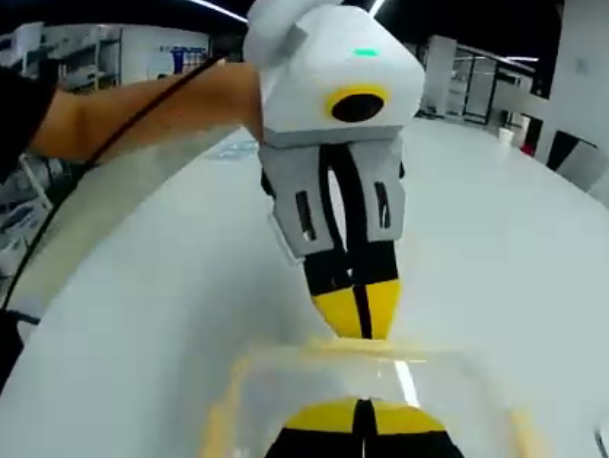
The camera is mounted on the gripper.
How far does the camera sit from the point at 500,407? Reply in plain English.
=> It's 17.4cm away.
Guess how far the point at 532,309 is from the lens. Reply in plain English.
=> About 26.9cm from the camera.
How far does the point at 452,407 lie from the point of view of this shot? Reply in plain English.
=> Looks like 18.3cm.
